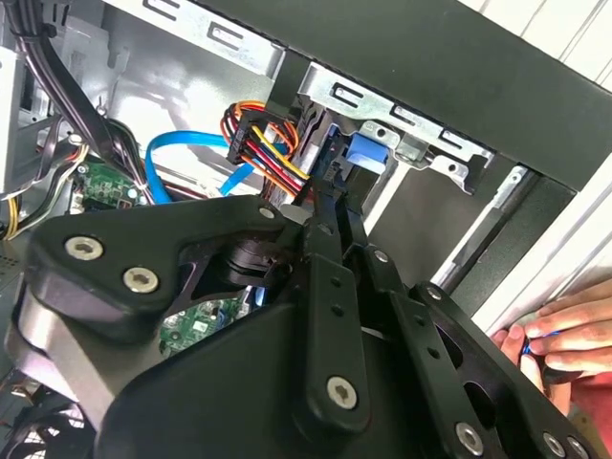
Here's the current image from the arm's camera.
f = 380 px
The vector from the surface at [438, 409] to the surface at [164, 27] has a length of 13.7 cm.
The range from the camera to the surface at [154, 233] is 8.1 cm.
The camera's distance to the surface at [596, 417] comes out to 57.7 cm.
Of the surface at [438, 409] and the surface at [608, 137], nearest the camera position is the surface at [438, 409].
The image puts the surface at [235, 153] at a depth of 16.9 cm.
